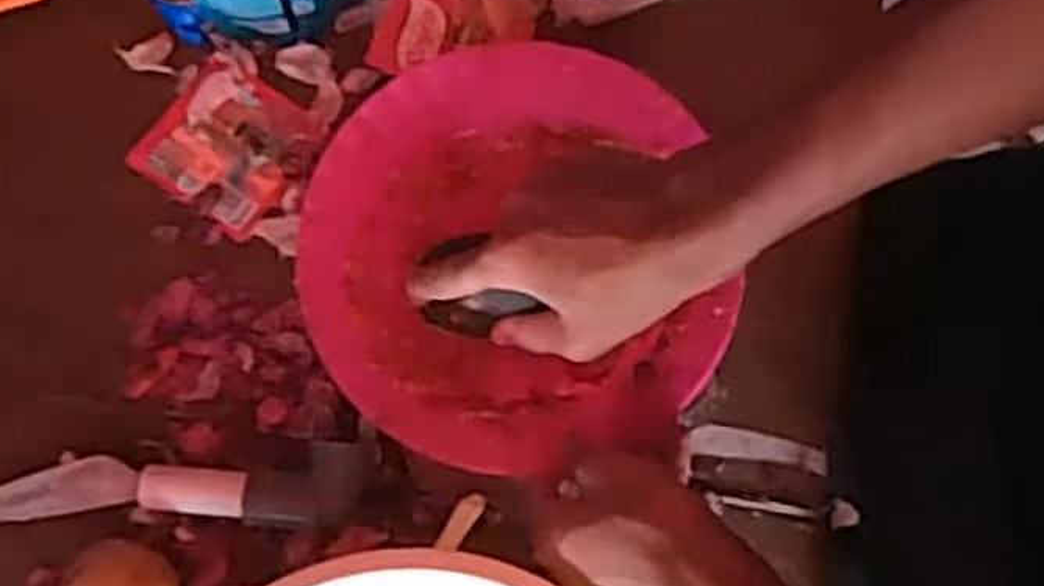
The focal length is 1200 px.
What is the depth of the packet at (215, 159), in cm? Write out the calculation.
Endpoints: (165, 109), (295, 209)
Actual span: about 8.9 cm
Span in pixels = sqrt((295 - 165)^2 + (209 - 109)^2) = 164 px
Depth = focal length * actual span / span in pixels = 1200 * 8.9 / 164 = 65.1 cm
